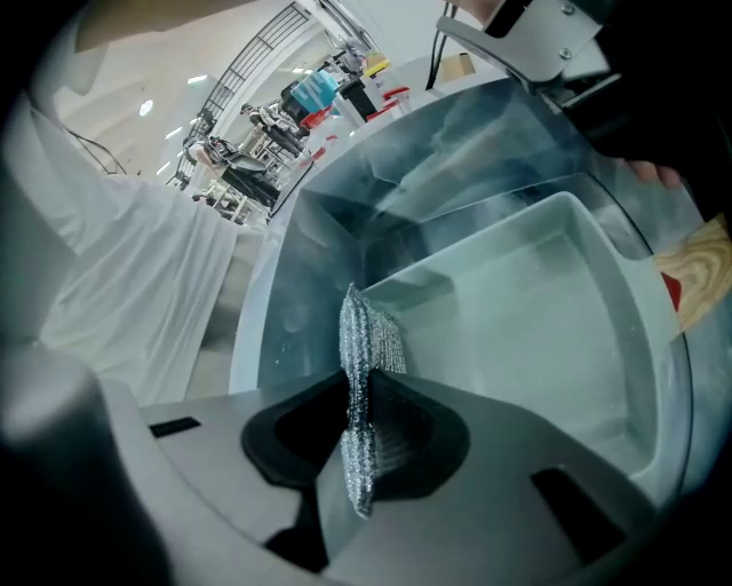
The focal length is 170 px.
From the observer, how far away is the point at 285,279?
11.7 centimetres

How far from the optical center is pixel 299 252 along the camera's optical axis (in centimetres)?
13.6

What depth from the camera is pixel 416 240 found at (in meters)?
0.200

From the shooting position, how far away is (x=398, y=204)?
182mm

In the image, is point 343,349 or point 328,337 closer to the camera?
point 343,349

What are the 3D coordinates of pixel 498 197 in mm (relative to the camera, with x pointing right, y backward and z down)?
(158, -159, -107)

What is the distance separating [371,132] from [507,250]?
0.483 ft

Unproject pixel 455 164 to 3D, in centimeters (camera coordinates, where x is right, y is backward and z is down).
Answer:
(9.0, -13.6, -12.1)

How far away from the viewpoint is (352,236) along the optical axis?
0.226 m

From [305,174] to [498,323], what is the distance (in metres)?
0.236

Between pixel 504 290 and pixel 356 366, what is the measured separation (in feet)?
0.422

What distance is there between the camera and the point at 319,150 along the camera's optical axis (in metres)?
0.572

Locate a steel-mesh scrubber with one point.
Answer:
(364, 356)

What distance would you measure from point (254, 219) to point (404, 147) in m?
3.457

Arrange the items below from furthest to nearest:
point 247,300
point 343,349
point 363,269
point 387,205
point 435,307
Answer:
point 363,269 > point 387,205 > point 435,307 > point 247,300 > point 343,349

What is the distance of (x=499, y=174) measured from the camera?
0.138 m

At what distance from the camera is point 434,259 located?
12.7 cm

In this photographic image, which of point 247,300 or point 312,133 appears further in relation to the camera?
point 312,133
